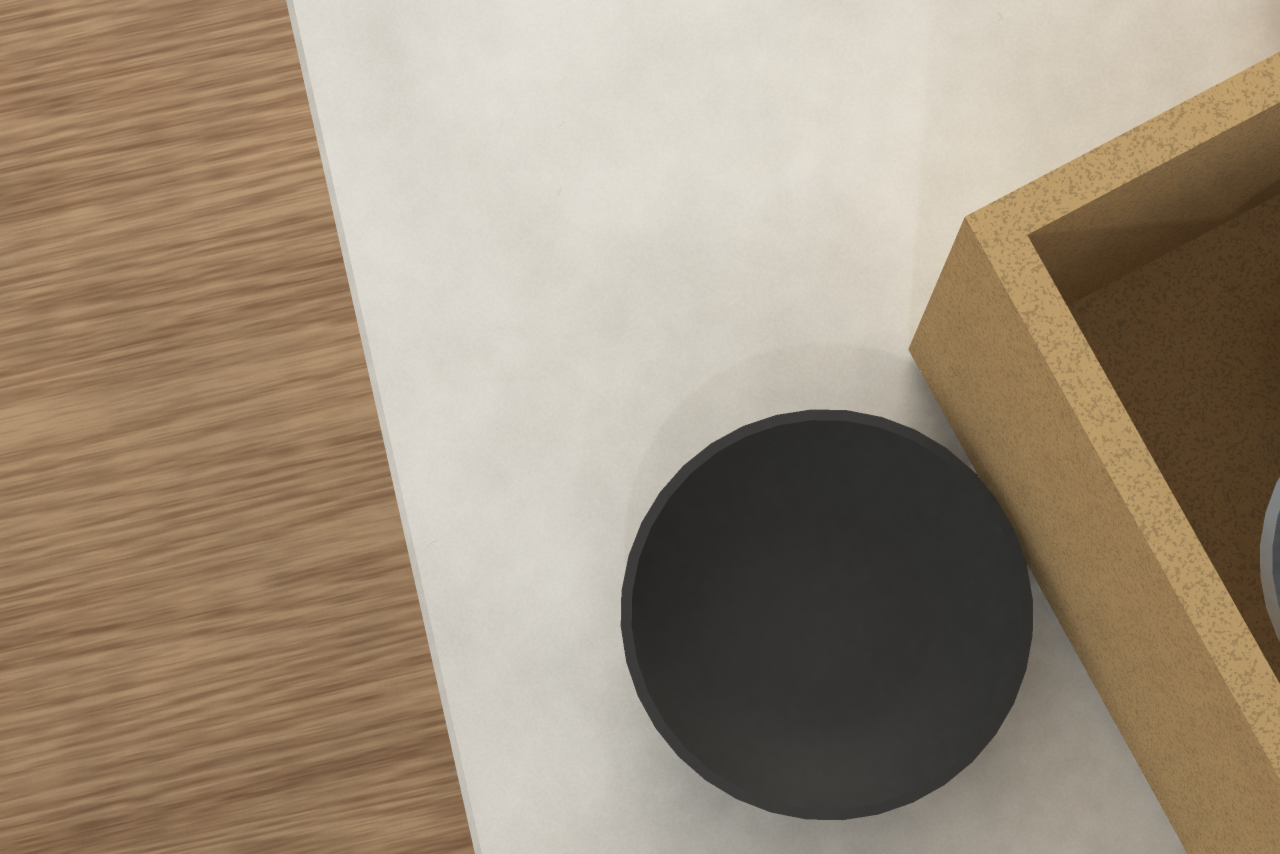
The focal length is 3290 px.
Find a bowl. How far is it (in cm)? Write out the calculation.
Pixel: (826, 614)
Edge pixels: (621, 614), (1032, 614)
Apparent size = 1032 - 621 = 411 px
Physical size ≈ 11.2 cm
Distance from the camera = focal length · physical size / apparent size = 3290 · 11.2 / 411 = 89.7 cm
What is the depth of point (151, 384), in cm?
160.1
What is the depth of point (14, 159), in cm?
161.9
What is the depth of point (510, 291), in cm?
93.7
